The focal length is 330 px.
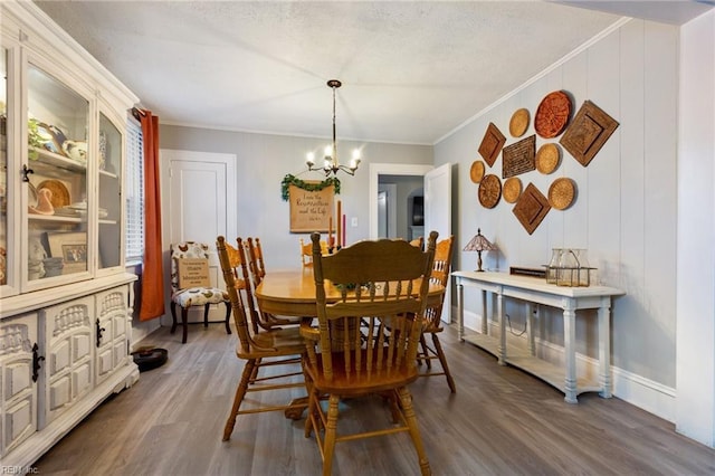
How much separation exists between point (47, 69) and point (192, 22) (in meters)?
0.82

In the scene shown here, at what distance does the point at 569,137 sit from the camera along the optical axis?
2.45 meters

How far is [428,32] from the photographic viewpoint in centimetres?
211

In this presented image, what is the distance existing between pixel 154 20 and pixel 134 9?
0.11m

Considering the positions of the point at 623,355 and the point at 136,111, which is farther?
the point at 136,111

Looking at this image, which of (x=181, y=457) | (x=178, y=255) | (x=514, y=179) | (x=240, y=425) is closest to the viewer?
(x=181, y=457)

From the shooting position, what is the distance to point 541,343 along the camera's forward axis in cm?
271

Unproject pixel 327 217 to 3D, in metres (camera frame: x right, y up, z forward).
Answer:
(-0.40, 0.28, 4.35)

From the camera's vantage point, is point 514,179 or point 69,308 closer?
point 69,308

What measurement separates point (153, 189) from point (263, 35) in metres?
2.23

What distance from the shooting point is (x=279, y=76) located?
2.71 meters

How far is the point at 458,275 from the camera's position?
10.4 feet

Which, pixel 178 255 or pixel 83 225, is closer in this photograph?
pixel 83 225

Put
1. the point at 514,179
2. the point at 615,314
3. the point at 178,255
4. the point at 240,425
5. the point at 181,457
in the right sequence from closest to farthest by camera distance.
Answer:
the point at 181,457, the point at 240,425, the point at 615,314, the point at 514,179, the point at 178,255

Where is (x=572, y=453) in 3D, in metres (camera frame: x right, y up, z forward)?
(1.03, -1.03, 1.55)

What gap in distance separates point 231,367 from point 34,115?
203cm

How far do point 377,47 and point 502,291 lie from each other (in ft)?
6.77

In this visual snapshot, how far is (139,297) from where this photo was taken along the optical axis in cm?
341

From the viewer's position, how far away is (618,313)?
2.12 m

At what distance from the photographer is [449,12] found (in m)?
1.92

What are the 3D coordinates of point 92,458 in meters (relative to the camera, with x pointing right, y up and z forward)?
(-1.24, -1.03, 1.52)

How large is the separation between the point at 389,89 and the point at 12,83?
2.45 meters

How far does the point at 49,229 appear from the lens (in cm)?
174
